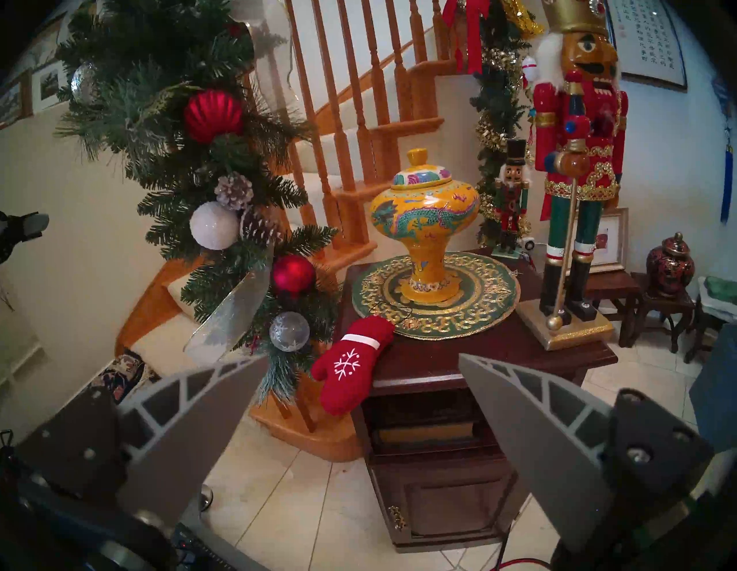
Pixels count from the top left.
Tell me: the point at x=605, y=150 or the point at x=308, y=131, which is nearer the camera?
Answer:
That would be the point at x=605, y=150.
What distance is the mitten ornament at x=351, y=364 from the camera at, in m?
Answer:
0.298 meters, roughly.
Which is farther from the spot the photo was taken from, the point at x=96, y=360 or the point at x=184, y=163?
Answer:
The point at x=96, y=360 is the more distant one.
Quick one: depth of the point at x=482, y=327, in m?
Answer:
The point at x=482, y=327 sits about 0.341 meters away.
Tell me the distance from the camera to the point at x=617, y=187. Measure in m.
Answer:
The point at x=617, y=187 sits about 0.232 meters away.
